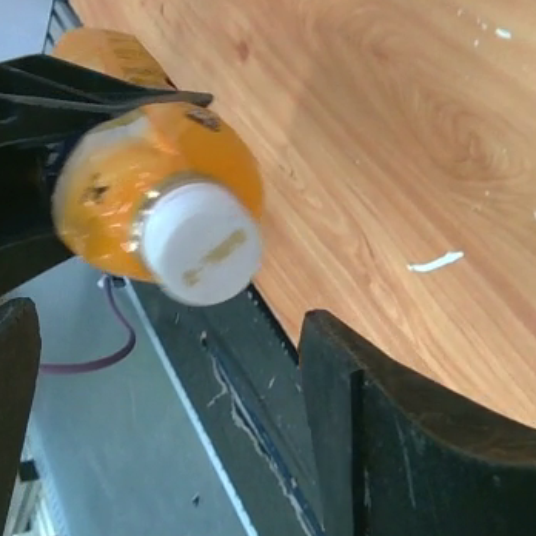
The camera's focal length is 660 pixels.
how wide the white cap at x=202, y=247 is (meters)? 0.033 m
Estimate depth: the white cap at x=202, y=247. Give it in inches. 6.7 in
